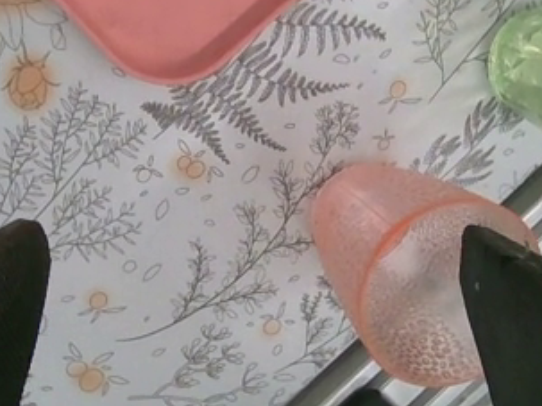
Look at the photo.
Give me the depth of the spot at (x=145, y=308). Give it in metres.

0.345 m

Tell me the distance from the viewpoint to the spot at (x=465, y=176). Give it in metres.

0.368 m

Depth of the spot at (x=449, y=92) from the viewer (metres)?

0.351 m

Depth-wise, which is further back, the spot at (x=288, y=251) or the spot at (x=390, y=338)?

The spot at (x=288, y=251)

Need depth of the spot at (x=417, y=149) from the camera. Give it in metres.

0.356 m

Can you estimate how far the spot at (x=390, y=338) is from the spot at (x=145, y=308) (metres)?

0.131 m

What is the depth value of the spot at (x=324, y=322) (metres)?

0.373 m

